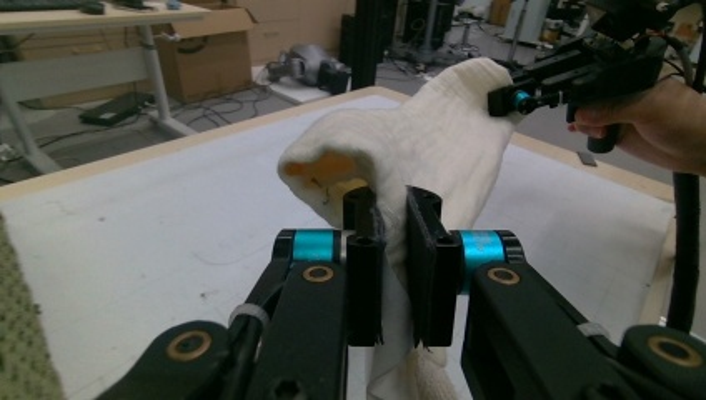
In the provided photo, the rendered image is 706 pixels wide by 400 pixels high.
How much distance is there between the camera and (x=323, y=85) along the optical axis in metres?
2.623

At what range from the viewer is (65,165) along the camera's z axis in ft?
5.414

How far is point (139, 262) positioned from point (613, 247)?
46.0 cm

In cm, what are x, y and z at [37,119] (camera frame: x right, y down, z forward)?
(-178.2, -45.7, 202.3)

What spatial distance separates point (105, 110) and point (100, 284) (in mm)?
2222

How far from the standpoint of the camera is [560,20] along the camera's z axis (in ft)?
13.792

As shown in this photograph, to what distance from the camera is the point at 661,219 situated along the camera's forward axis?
0.422m

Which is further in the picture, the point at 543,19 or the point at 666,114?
the point at 543,19

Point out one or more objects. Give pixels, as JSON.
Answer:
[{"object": "cloth", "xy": [417, 159]}]

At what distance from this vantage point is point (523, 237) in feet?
1.232

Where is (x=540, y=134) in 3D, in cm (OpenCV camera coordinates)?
(124.2, -43.9, 239.1)

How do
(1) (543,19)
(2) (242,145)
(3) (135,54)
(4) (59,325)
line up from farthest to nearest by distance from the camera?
(1) (543,19)
(3) (135,54)
(2) (242,145)
(4) (59,325)

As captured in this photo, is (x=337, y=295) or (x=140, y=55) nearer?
(x=337, y=295)

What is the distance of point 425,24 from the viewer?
141.93 inches

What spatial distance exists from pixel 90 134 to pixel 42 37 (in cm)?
55.9

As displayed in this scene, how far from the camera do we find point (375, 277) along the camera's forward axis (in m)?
0.081

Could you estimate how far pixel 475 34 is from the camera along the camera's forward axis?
14.188ft

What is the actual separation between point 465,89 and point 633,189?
349mm
